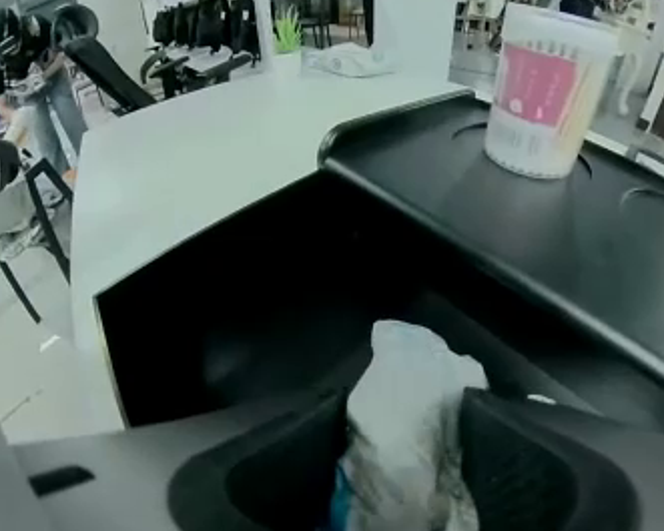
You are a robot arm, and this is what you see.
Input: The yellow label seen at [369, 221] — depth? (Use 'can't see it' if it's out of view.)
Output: can't see it
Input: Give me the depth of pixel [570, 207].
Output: 10.6 cm
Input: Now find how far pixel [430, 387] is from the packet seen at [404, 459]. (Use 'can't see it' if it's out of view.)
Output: 2.5 cm
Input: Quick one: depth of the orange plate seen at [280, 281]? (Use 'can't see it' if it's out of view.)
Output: can't see it
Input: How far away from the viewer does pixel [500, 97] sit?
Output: 11.8 cm
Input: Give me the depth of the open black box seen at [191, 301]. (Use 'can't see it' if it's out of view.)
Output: 14.5 cm
